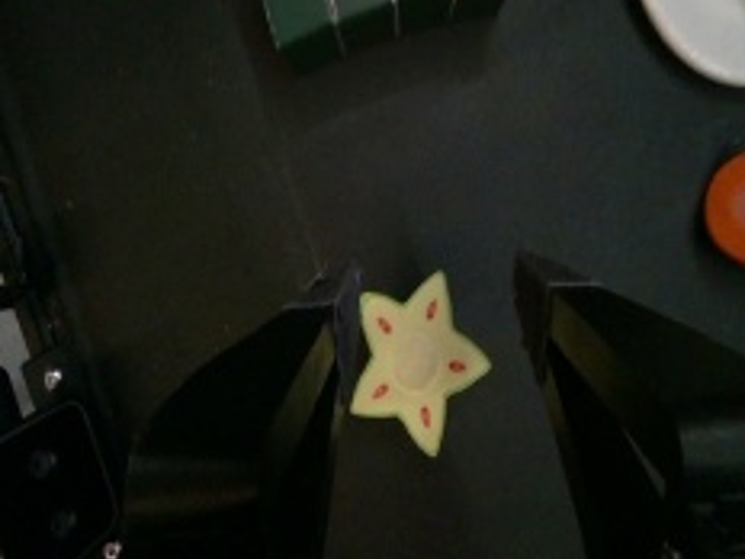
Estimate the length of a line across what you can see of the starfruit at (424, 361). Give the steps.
Physical size ≈ 4.2 cm
Endpoints: (371, 357), (490, 368)
Size in pixels = sqrt((490 - 371)^2 + (368 - 357)^2) = 120 px
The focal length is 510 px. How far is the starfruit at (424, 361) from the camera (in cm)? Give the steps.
Depth = focal length * physical size / size in pixels = 510 * 4.2 / 120 = 17.9 cm
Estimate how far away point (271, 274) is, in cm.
21.5
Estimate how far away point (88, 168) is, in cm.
21.5
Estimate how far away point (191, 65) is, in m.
0.215
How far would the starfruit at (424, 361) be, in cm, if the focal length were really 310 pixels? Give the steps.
Depth = focal length * physical size / size in pixels = 310 * 4.2 / 120 = 10.8 cm
